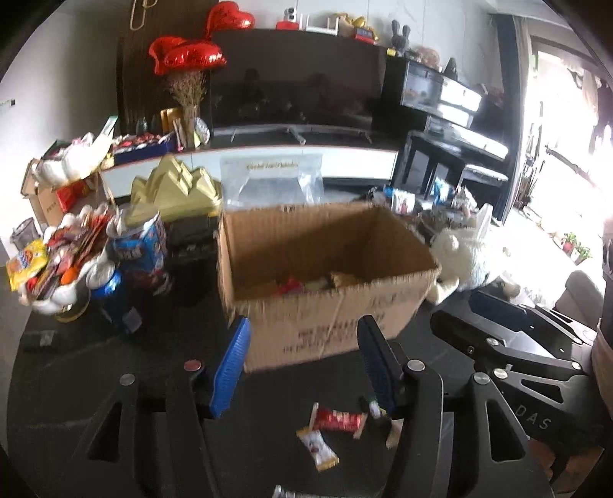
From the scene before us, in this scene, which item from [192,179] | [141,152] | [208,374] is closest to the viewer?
[208,374]

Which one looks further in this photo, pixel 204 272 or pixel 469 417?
pixel 204 272

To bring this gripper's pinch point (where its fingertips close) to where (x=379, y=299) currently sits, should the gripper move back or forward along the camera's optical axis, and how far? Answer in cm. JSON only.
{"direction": "forward", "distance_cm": 10.1}

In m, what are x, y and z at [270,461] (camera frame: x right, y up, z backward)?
(-0.038, -0.229, -0.193)

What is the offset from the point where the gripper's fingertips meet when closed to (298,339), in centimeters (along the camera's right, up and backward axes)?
(-0.6, -5.1, -11.6)

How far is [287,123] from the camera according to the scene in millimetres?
1401

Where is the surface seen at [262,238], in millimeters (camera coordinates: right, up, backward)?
(-57, 30, -321)

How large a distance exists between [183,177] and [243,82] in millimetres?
1229

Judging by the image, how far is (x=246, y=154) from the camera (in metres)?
1.20

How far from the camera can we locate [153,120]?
1.13 metres

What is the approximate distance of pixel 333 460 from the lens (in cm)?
19.3

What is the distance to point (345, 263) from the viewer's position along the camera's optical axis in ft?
1.30

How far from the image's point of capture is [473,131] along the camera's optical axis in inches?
47.65

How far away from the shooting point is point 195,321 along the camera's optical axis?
32.9cm

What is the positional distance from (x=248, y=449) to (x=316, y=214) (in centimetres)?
31.6

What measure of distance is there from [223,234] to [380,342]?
23.5 centimetres

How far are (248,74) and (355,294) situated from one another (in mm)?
1535

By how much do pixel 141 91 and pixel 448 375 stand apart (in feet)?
6.52

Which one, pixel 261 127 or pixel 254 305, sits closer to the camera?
pixel 254 305

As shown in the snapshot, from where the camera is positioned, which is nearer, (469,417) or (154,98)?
(469,417)

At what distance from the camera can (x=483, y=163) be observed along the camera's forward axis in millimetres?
1391

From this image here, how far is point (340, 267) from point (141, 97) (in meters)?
1.72

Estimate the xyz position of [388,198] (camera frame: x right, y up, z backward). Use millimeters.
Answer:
(205, 150, -528)

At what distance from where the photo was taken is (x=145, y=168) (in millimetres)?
1060

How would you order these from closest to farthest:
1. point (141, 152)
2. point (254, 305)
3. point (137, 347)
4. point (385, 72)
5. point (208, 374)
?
1. point (208, 374)
2. point (254, 305)
3. point (137, 347)
4. point (141, 152)
5. point (385, 72)

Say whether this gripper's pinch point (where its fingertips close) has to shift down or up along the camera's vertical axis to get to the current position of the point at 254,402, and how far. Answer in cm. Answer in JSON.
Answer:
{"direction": "down", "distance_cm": 14.1}

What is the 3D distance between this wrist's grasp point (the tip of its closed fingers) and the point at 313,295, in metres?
0.07
